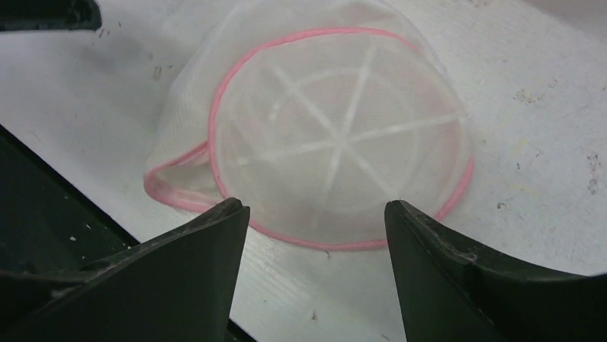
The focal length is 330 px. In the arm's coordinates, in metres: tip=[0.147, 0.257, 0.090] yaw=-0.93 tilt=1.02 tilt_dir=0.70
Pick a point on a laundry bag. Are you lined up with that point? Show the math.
Laundry bag: at (313, 123)
Going straight down, the gripper lands at: (324, 207)
Error right in the image: about -0.006 m
Error up in the image: about 0.049 m
Image right, in the arm's axes = (cos(yaw), sin(yaw)) = (cos(-0.93), sin(-0.93)) = (0.598, -0.802)
Image up, in the arm's axes = (-sin(yaw), cos(yaw)) = (0.802, 0.598)
Move = error right * image right + error up * image up = -0.006 * (0.598, -0.802) + 0.049 * (0.802, 0.598) = (0.036, 0.034) m
New position = tip + move = (0.147, 0.257) + (0.036, 0.034) = (0.183, 0.291) m
Length of the move = sqrt(0.036^2 + 0.034^2) = 0.050 m
Lined up (within 0.02 m)? 0.050 >= 0.02, so no
